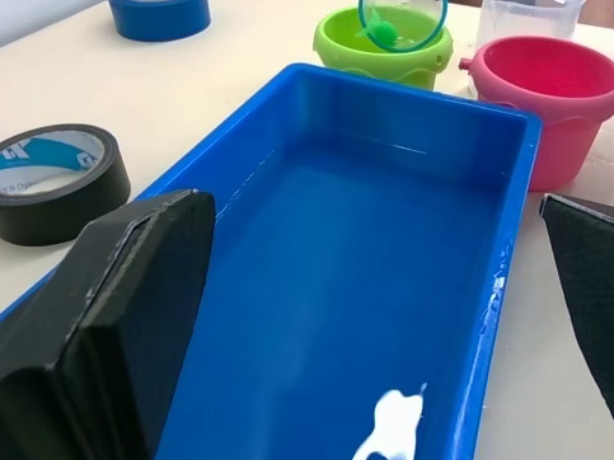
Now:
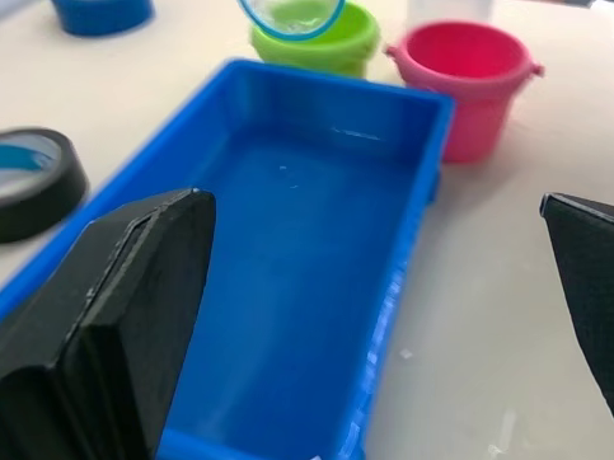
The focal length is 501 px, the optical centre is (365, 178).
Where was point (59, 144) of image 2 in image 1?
[103, 143]
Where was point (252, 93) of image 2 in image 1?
[313, 100]
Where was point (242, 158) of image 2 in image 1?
[298, 170]
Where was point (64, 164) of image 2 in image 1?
[106, 164]
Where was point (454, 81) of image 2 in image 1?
[544, 97]
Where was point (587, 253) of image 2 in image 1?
on the gripper
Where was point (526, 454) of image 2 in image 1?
out of view
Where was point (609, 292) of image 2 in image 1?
on the gripper
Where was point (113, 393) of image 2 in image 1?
on the gripper
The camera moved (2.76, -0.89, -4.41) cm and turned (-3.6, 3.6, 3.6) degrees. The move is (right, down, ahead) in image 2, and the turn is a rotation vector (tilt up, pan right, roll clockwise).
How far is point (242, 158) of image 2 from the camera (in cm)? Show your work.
Match in image 1: (298, 170)
Lens distortion: small
Corrected for the turn = (298, 170) rotated by (3.6, -3.6, -3.6) degrees = (264, 143)
Parallax in x = 264 − 242 = 22 px
Pixels from centre = 264 − 365 = -101 px
Depth = (focal length × move right − pixels from centre × move ahead) / parallax = (501 × 2.76 − (-101) × (-4.41)) / 22 = (1382.76 − 445.41) / 22 = 937.35 / 22 = 42.6 cm
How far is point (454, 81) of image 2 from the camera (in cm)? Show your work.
Match in image 1: (544, 97)
Lens distortion: small
Corrected for the turn = (544, 97) rotated by (3.6, -3.6, -3.6) degrees = (505, 56)
Parallax in x = 505 − 454 = 51 px
Pixels from centre = 505 − 365 = 140 px
Depth = (focal length × move right − pixels from centre × move ahead) / parallax = (501 × 2.76 − 140 × (-4.41)) / 51 = (1382.76 − (-617.4)) / 51 = 2000.16 / 51 = 39.2 cm
